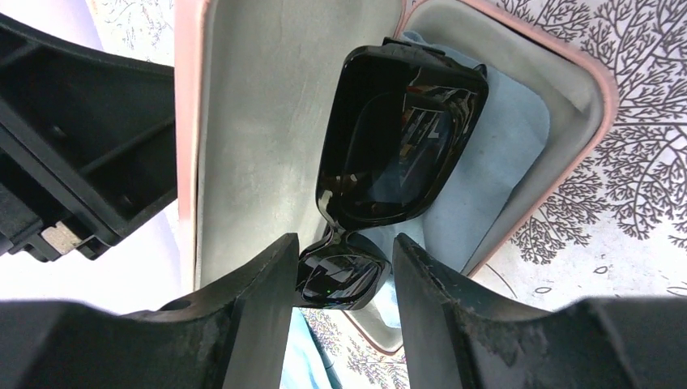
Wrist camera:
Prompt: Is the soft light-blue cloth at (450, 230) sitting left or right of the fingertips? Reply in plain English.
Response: Relative to the end effector, the soft light-blue cloth at (450, 230) falls on the right.

